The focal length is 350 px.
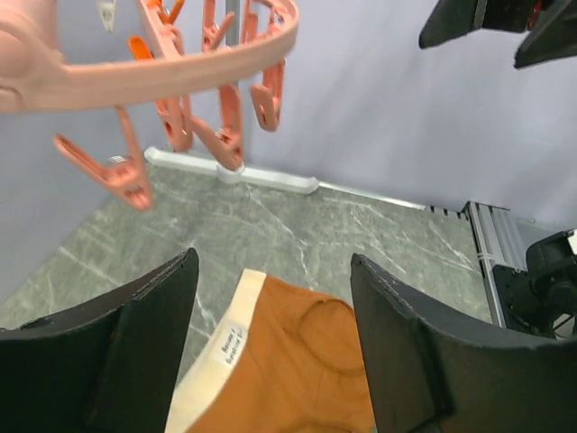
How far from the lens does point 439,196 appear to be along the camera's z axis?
0.795m

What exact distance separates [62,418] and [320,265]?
54.9 centimetres

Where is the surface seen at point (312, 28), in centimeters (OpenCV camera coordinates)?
(4.5, -34.4, 63.3)

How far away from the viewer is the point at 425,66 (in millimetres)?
632

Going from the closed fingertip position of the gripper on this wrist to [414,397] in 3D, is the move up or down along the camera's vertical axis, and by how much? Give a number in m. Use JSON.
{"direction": "down", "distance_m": 0.021}

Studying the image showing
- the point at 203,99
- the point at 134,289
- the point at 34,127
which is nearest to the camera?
the point at 134,289

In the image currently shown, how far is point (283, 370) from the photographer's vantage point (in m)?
0.455

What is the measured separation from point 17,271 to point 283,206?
0.444 meters

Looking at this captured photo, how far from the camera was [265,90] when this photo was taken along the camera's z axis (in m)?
0.240

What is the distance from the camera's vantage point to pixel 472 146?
2.315 feet

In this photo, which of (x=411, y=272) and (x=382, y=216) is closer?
(x=411, y=272)

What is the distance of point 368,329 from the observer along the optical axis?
12.0 centimetres

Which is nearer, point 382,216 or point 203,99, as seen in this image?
point 382,216

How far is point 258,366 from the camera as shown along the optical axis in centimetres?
45.2

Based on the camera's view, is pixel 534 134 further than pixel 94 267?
Yes

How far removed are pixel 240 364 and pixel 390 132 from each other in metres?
0.533

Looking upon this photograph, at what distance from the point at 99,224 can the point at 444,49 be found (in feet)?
2.214

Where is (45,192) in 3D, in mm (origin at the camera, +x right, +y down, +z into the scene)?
(-361, -39, 522)

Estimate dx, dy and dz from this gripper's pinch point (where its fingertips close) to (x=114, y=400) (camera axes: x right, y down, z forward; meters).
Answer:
(-0.034, 0.024, -0.069)

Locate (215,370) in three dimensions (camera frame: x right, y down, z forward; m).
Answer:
(-0.090, 0.188, 0.436)

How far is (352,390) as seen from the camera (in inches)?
17.59

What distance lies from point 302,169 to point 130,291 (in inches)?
29.42

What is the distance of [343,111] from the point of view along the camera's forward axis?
0.720 metres

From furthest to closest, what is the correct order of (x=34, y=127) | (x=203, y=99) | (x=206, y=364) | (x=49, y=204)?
(x=203, y=99), (x=49, y=204), (x=34, y=127), (x=206, y=364)

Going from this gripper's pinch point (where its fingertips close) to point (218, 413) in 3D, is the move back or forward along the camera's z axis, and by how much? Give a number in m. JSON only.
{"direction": "forward", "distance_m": 0.260}

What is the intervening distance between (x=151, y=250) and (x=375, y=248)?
39.4 centimetres

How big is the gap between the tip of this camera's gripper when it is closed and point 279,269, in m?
0.443
